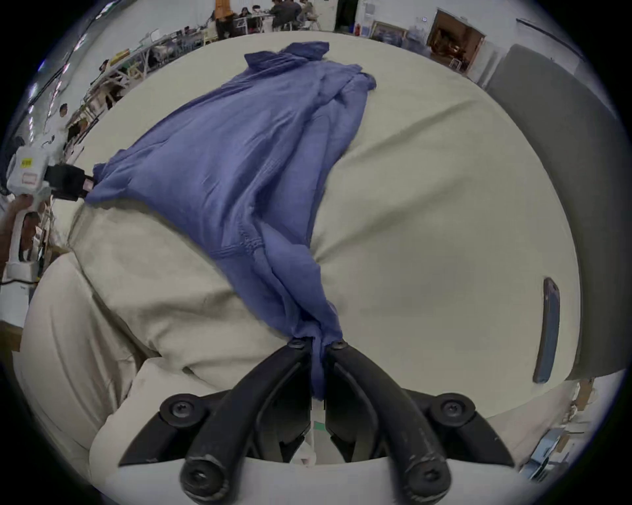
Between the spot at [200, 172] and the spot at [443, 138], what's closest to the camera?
The spot at [200, 172]
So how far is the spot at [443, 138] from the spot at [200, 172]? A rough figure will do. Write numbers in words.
Two hundred eighty-six millimetres
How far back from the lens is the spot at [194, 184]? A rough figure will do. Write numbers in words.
Ninety-five millimetres
